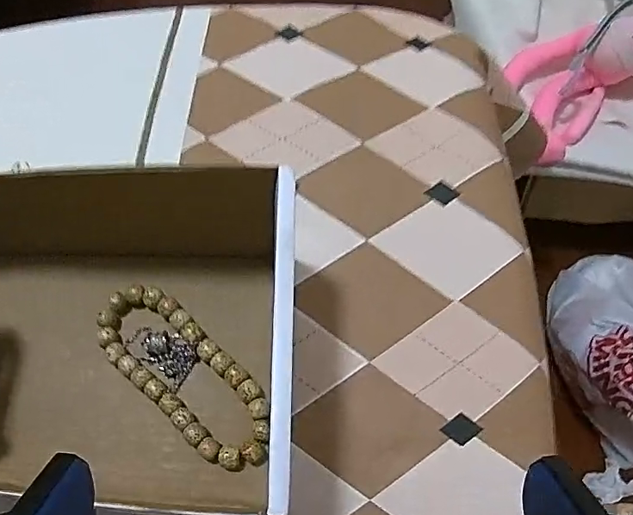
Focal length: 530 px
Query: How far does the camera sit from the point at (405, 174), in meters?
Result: 0.28 m
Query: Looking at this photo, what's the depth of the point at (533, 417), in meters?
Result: 0.22 m
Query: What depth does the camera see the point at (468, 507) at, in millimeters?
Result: 203 mm
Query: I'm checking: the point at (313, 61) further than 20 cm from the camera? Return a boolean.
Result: true
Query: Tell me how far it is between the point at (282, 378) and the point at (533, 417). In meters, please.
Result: 0.13 m
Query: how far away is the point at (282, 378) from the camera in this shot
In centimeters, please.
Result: 15 cm
